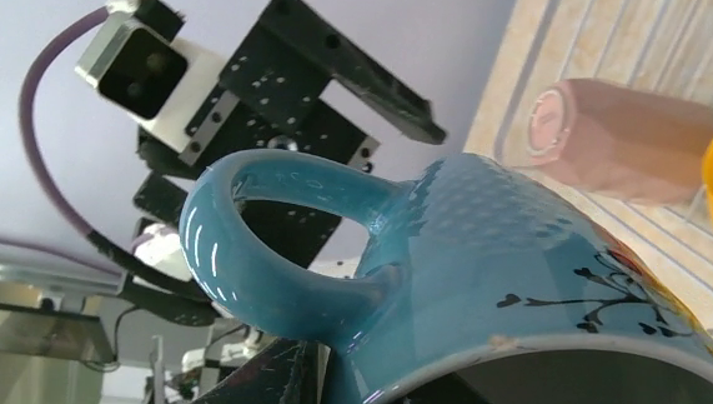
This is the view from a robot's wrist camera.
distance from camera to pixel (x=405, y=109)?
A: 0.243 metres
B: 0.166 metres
A
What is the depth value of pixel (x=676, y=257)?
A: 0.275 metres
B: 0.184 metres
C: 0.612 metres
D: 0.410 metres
D
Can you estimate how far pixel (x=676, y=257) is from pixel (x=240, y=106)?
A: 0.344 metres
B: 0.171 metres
A
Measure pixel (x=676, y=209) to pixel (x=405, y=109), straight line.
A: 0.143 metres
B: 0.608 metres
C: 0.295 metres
C
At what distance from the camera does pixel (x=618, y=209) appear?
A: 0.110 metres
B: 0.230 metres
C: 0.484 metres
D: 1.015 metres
C
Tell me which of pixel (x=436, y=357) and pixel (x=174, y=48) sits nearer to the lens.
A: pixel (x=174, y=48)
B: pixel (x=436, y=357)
B
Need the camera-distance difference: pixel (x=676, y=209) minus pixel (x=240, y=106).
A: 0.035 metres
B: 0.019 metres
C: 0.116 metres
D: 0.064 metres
C
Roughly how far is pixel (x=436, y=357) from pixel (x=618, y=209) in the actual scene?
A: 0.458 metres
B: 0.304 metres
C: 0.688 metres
A
